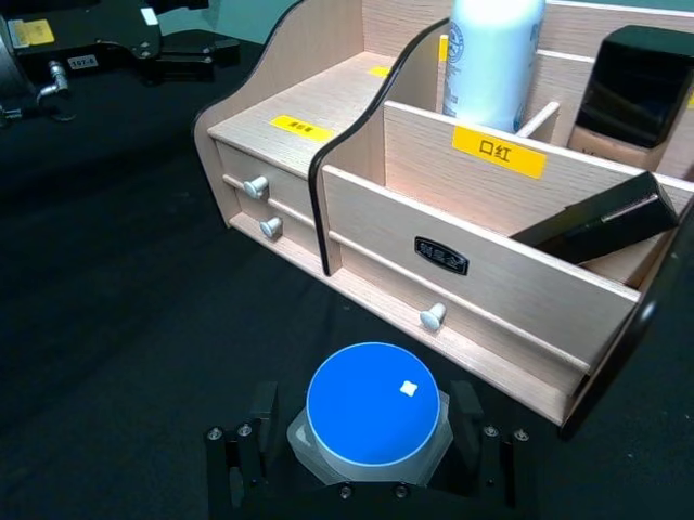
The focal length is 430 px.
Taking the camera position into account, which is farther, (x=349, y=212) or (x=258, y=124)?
(x=258, y=124)

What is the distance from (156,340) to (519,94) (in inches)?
10.14

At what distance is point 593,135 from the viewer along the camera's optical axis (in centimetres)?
20.5

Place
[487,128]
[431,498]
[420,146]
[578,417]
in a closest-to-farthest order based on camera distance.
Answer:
[431,498]
[578,417]
[487,128]
[420,146]

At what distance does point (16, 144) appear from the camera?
1.601ft

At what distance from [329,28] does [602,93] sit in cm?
22.5

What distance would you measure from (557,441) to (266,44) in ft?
1.019

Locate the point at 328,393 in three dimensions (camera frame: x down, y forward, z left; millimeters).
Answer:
(56, 180, 7)

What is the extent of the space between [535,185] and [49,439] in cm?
29.1

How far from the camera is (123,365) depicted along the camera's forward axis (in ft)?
0.857

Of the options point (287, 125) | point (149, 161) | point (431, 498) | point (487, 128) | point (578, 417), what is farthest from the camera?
point (149, 161)

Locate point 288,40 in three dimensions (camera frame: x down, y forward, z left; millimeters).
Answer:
(-164, 316, 41)

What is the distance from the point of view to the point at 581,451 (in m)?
0.205

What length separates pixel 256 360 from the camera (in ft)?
0.840

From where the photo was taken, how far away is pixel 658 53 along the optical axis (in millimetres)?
170

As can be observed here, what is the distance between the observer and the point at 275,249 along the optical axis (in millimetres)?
317

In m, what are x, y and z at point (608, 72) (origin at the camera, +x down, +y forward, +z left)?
(-0.083, 0.186, -0.117)

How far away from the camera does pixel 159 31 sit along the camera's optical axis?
0.315 m

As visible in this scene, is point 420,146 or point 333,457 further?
point 420,146

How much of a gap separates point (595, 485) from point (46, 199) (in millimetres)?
478

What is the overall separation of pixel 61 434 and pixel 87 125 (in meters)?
0.411

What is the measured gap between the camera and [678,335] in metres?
0.240

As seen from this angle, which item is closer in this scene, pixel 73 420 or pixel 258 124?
pixel 73 420
